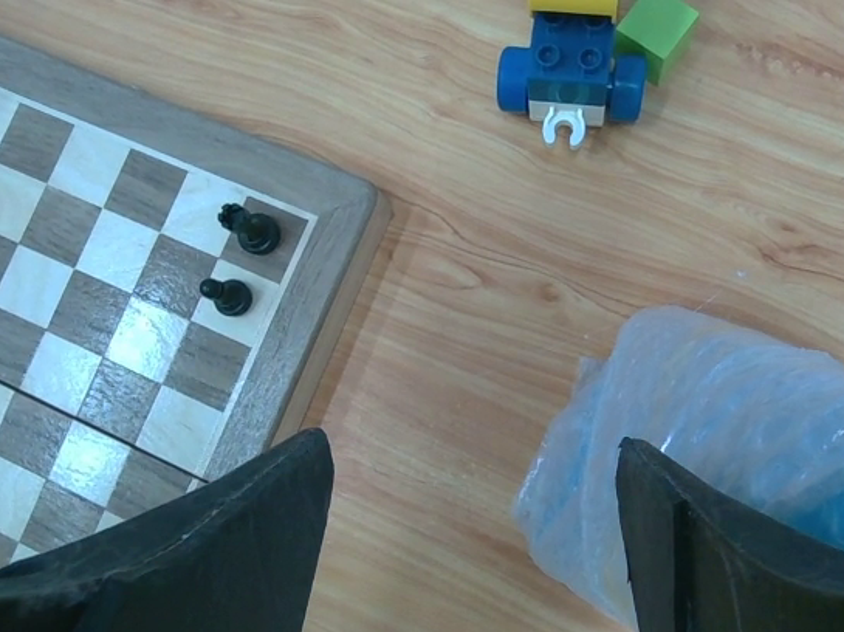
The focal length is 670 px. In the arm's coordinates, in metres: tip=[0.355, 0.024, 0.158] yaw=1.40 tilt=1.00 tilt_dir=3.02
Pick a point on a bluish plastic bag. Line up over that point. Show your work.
Bluish plastic bag: at (734, 406)
Where the gripper would land: (513, 447)
Error right in the picture ≈ 0.083 m
Error up in the picture ≈ 0.014 m
Picture right, in the arm's axes = (cos(yaw), sin(yaw)) = (cos(1.40), sin(1.40)) = (0.170, 0.985)
Picture up, in the arm's axes = (-sin(yaw), cos(yaw)) = (-0.985, 0.170)
Move = error right × picture right + error up × picture up = 0.083 × (0.170, 0.985) + 0.014 × (-0.985, 0.170) = (0.000, 0.084) m
New position = tip + move = (0.355, 0.024) + (0.000, 0.084) = (0.355, 0.108) m
Length of the move = √(0.000² + 0.084²) = 0.084 m
Lined up already (within 0.02 m)? 0.084 ≥ 0.02, so no
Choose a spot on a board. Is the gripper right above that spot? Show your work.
Board: at (24, 279)
Where the gripper would land: (513, 447)
Error right in the picture ≈ -0.217 m
Error up in the picture ≈ 0.076 m
Picture right, in the arm's axes = (cos(yaw), sin(yaw)) = (cos(1.40), sin(1.40)) = (0.170, 0.985)
Picture up, in the arm's axes = (-sin(yaw), cos(yaw)) = (-0.985, 0.170)
Move = error right × picture right + error up × picture up = -0.217 × (0.170, 0.985) + 0.076 × (-0.985, 0.170) = (-0.112, -0.201) m
New position = tip + move = (0.355, 0.024) + (-0.112, -0.201) = (0.243, -0.177) m
Length of the move = √((-0.112)² + (-0.201)²) = 0.230 m
Lined up (within 0.02 m)? 0.230 ≥ 0.02, so no
